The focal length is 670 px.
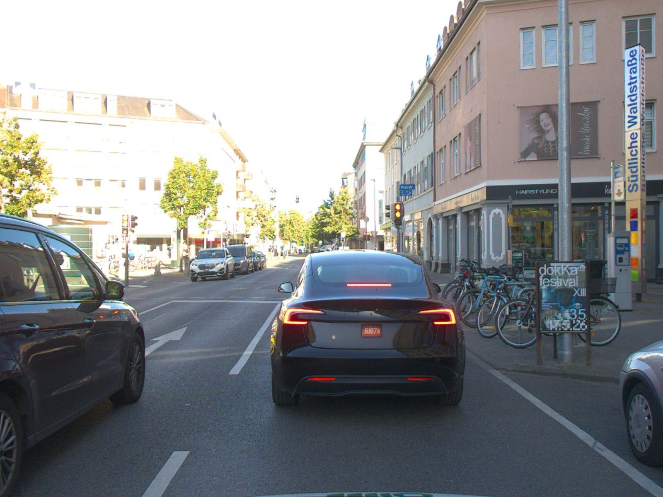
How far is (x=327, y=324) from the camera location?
19.0ft

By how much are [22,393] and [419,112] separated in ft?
141

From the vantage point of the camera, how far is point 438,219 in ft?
128

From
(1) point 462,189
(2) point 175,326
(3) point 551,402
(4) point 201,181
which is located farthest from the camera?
(4) point 201,181

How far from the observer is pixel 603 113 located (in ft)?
84.7

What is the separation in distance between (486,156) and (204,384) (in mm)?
22118

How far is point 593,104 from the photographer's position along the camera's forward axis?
25.9 m

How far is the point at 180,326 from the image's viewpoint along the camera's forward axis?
13129 millimetres

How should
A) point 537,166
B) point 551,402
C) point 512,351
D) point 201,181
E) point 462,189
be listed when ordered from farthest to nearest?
point 201,181, point 462,189, point 537,166, point 512,351, point 551,402

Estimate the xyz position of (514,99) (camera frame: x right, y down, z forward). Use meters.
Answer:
(7.42, -5.77, 26.94)

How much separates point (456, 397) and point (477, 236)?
80.2 feet

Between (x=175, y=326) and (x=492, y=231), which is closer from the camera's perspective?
(x=175, y=326)

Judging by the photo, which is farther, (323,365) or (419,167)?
(419,167)

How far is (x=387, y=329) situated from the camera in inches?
225

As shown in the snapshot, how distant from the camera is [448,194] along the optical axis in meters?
35.8

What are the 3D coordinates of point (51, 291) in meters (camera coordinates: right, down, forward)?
(-1.97, 0.29, 4.75)

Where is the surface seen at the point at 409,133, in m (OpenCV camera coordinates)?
(5.97, -8.39, 51.02)

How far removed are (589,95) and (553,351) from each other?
1927 centimetres

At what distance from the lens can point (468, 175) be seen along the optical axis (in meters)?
30.8

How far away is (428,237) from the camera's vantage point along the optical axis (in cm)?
4300

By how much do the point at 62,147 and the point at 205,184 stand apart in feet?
110

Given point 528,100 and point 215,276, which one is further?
point 215,276

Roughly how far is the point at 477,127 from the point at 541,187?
4053 mm
